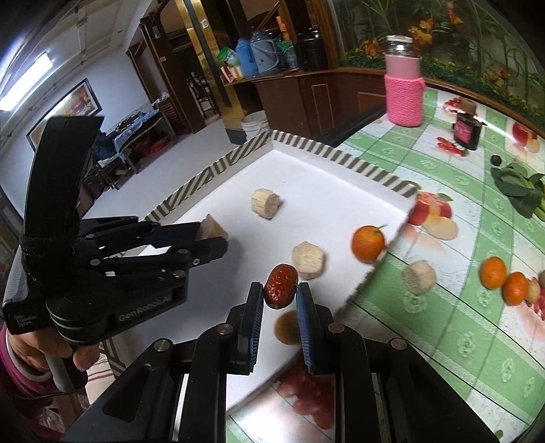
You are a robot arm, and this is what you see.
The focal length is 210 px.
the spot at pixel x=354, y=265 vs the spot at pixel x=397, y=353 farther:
spot at pixel x=354, y=265
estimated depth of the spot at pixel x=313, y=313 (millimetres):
88
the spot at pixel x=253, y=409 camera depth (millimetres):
119
